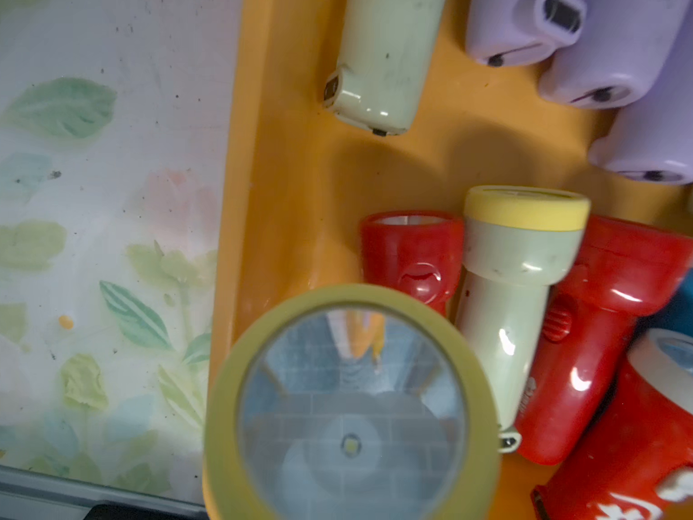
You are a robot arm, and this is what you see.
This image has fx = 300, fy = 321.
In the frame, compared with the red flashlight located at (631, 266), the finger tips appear lower.
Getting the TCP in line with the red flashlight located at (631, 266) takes 112 mm right and 35 mm up.
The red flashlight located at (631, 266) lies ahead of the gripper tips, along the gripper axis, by 46 mm.
